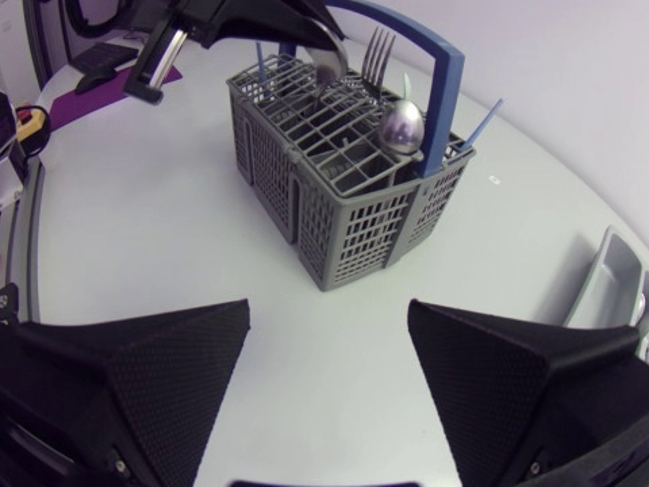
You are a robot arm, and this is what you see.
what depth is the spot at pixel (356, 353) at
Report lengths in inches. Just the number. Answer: 9.6
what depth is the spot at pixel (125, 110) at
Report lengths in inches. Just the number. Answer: 18.4
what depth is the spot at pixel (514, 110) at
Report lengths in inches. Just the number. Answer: 21.8
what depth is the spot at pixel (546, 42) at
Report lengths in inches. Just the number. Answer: 15.9
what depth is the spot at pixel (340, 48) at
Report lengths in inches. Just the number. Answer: 6.1
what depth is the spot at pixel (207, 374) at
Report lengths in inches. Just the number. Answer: 3.0
